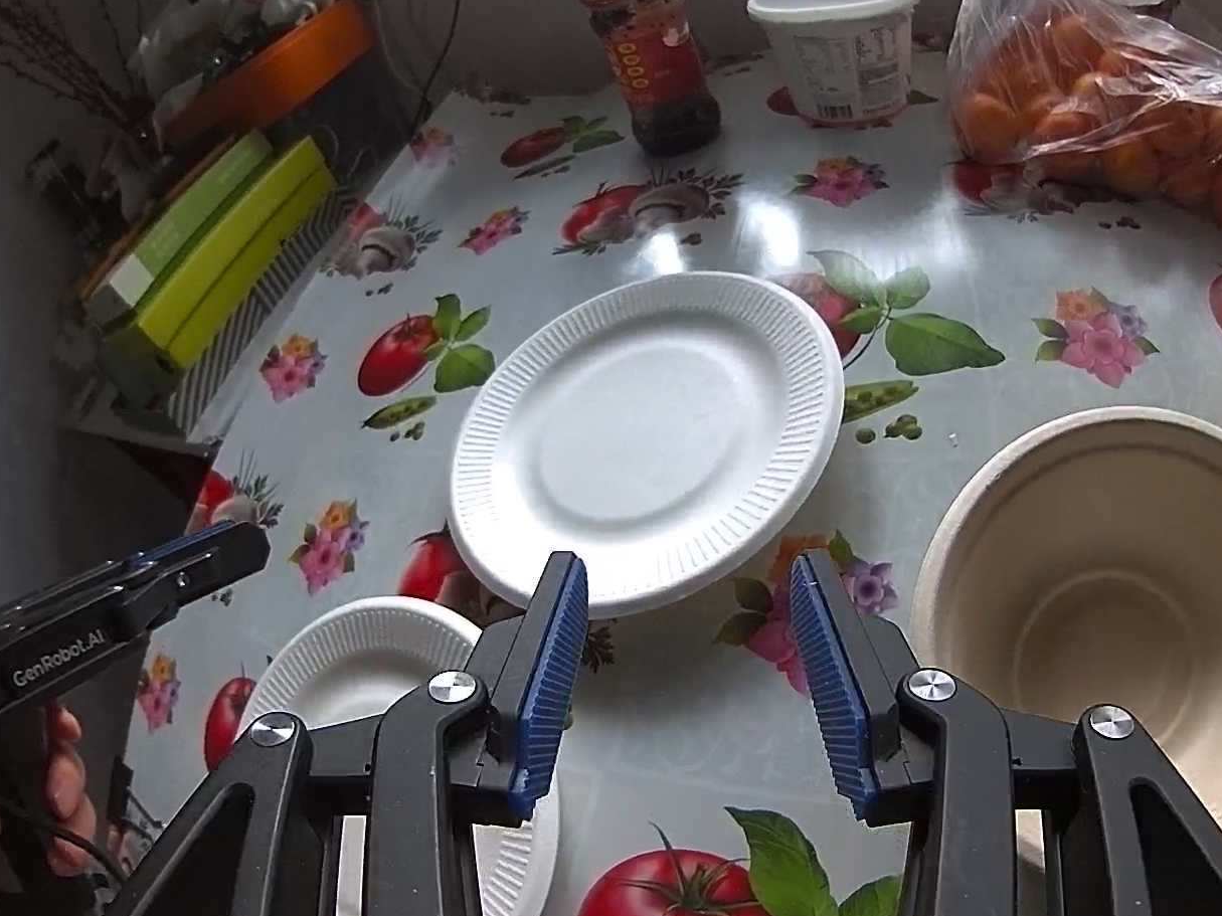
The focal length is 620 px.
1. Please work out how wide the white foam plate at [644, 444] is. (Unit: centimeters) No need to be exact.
17 centimeters.
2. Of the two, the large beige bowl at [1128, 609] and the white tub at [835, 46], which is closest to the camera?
The large beige bowl.
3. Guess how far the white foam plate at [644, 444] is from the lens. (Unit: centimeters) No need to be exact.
26 centimeters.
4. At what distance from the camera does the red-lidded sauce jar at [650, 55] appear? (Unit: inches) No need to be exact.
14 inches.
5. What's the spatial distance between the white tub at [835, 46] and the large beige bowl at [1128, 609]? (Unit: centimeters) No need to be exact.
34 centimeters.
